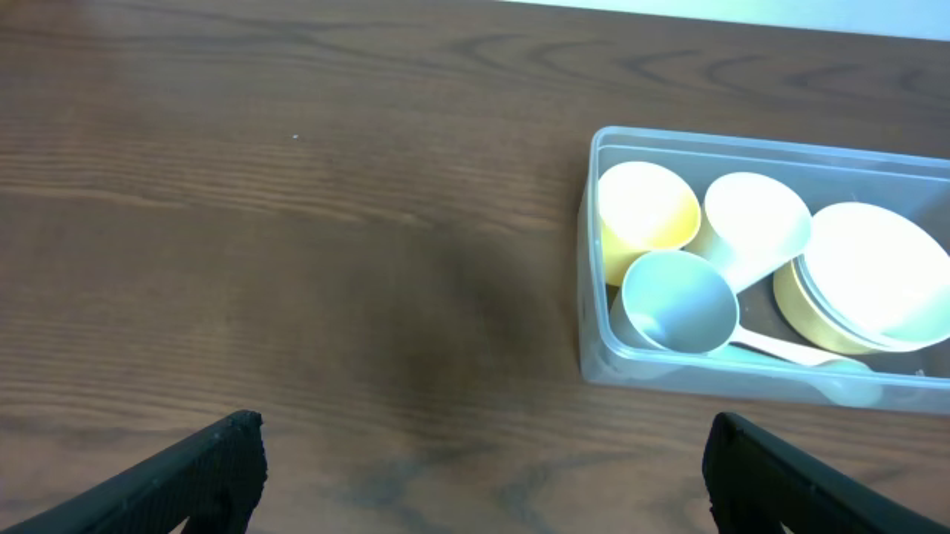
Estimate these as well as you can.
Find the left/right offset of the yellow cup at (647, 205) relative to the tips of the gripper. 12.8 centimeters right
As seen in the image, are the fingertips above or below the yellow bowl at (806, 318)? below
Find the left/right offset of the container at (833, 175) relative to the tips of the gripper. 28.7 centimeters right
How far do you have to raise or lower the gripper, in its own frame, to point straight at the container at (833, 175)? 3.0 centimeters down
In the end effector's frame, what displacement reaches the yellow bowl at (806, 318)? 25.2 centimeters right, 12.3 centimeters down, 24.2 centimeters forward
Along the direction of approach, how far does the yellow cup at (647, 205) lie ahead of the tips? approx. 27.6 centimeters
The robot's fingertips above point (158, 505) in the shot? yes
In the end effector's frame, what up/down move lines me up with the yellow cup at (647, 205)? 4.5 centimeters down
